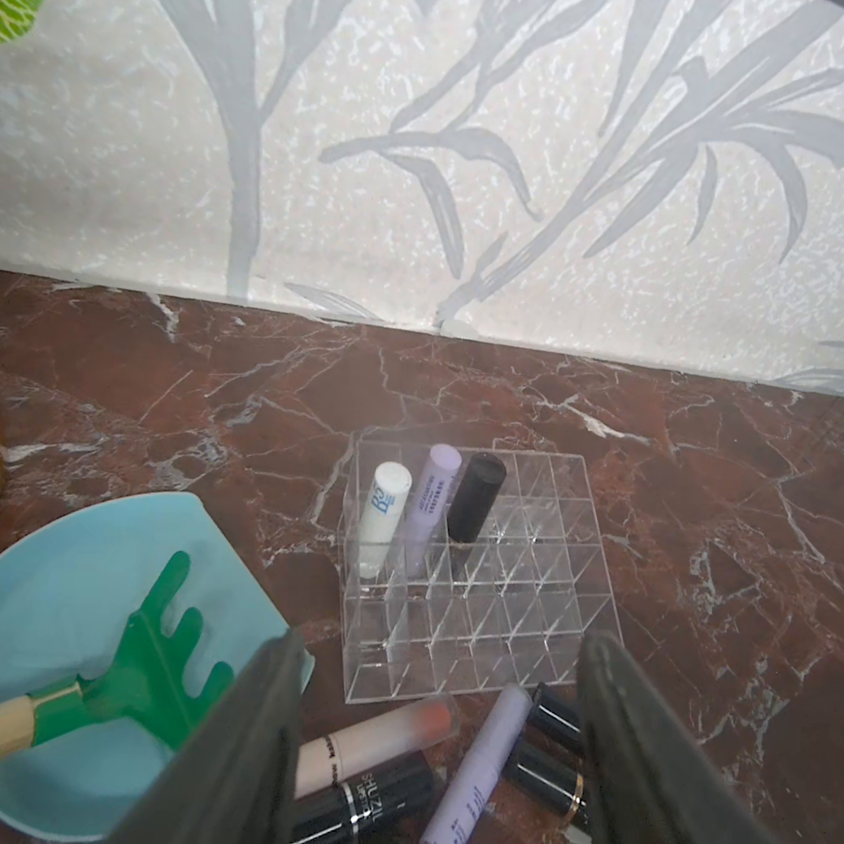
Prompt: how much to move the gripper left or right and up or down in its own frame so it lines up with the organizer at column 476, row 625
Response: right: 2.2 cm, then down: 18.1 cm

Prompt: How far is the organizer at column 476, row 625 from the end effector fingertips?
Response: 23.6 cm

